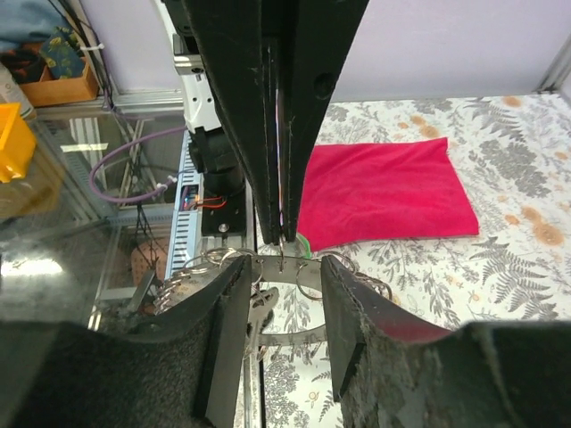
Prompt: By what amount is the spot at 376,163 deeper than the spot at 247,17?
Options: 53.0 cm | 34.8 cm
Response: 53.0 cm

